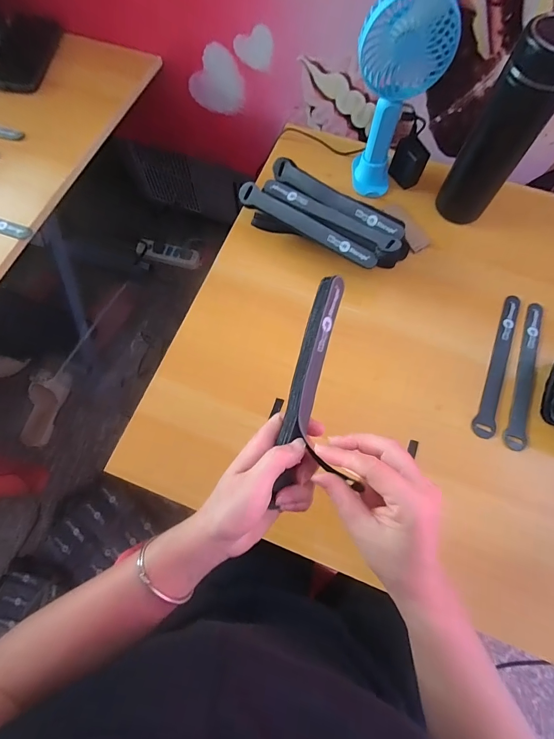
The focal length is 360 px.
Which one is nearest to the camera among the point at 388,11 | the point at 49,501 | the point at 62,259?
the point at 388,11

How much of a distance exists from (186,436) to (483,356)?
1.272 ft

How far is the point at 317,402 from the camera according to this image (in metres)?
0.421

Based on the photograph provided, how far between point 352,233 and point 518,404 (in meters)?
0.290

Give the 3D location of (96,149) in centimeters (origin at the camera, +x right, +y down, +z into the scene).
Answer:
(-29.2, -35.7, 57.9)

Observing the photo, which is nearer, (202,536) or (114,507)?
(202,536)

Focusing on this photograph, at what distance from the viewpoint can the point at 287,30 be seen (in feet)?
1.833

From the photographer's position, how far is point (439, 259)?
0.507m

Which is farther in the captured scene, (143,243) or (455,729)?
(143,243)

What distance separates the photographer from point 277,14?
0.548m

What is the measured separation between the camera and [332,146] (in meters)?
0.601

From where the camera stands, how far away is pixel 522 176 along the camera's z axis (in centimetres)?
60.3

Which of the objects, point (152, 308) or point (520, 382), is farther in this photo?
point (152, 308)

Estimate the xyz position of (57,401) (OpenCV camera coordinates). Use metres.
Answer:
(-0.566, 0.082, 0.923)

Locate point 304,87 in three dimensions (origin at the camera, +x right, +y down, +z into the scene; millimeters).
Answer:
(46, -481, 608)

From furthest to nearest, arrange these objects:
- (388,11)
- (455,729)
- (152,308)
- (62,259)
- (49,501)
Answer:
(152,308) → (49,501) → (62,259) → (388,11) → (455,729)

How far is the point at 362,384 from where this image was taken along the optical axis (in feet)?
1.438

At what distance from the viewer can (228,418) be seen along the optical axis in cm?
45.2

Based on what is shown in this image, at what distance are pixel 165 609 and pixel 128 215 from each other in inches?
43.36

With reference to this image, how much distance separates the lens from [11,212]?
490mm

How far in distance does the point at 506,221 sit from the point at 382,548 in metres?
0.529

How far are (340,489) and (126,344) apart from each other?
2.875ft

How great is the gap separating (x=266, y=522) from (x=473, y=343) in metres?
0.349
